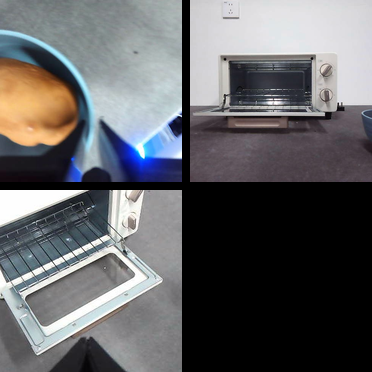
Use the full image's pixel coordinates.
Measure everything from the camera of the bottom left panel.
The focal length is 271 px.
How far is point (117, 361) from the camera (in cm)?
50.6
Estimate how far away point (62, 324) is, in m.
0.503
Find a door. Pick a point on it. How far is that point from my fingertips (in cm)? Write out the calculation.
Where the fingertips would meet: pixel (88, 356), depth ≈ 12.3 cm
Door: pixel (142, 281), depth ≈ 55.5 cm
Forward = object depth − fingertip depth = 55.5 − 12.3 = 43.2 cm
Right of the fingertips ≈ 11.3 cm
Down from the fingertips ≈ -5.0 cm
Total distance = √(forward² + right² + down²) = √(43.2² + 11.3² + (-5.0)²) = 44.9 cm
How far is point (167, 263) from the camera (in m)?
0.637
